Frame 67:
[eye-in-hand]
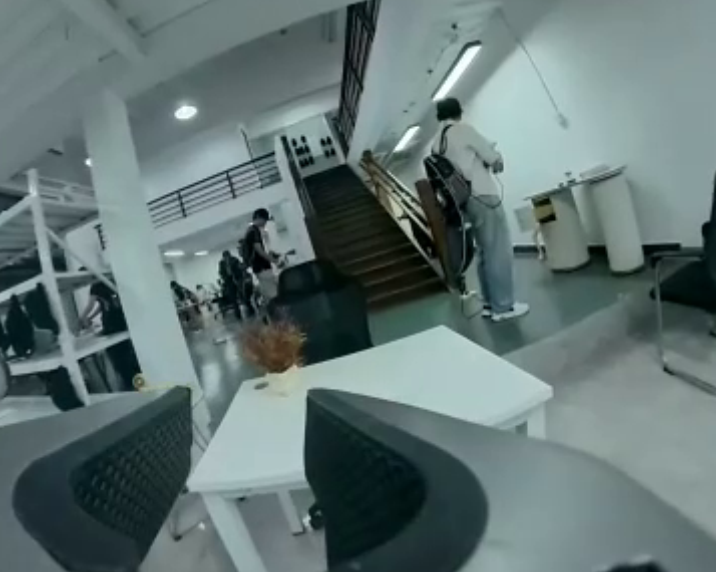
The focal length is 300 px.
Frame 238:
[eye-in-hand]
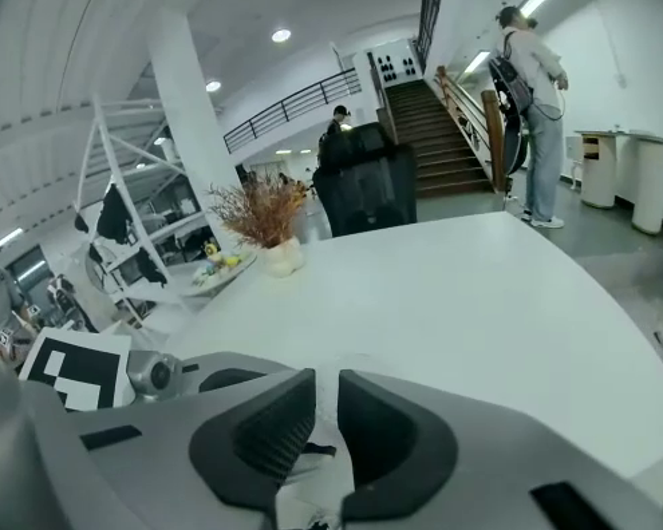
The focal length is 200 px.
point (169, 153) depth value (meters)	1.08
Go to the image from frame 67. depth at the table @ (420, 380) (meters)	0.86
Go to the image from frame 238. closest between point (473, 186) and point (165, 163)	point (165, 163)
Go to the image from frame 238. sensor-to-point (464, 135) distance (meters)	2.53
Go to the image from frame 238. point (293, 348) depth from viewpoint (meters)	0.28
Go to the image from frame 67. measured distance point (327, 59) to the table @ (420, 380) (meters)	7.00
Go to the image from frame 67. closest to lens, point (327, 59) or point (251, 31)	point (251, 31)
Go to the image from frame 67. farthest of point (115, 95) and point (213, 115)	point (213, 115)
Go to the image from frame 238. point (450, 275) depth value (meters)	0.31
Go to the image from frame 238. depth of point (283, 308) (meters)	0.38
